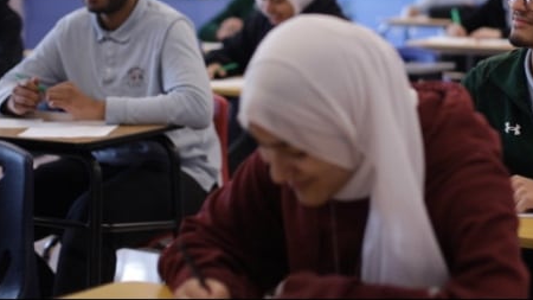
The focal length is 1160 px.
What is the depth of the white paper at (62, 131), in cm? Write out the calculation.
Edge pixels: (23, 131), (114, 130)
True size ≈ 26.8 cm
Apparent size = √((114 - 23)² + (131 - 130)²) = 91 px
Distance from the camera = focal length × true size / apparent size = 1160 × 26.8 / 91 = 341.6 cm
